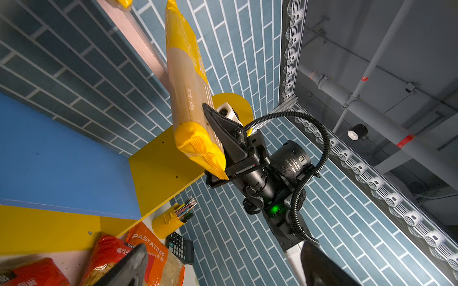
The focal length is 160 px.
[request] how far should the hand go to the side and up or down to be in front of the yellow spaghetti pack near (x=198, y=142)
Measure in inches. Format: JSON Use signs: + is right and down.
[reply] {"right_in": -0.9, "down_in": -1.2}
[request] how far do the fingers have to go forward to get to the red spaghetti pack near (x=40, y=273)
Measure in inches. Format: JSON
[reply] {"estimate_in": 4.0}
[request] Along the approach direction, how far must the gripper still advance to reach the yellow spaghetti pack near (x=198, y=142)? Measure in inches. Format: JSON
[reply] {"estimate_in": 3.1}
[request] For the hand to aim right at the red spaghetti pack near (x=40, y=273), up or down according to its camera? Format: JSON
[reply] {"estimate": "down"}
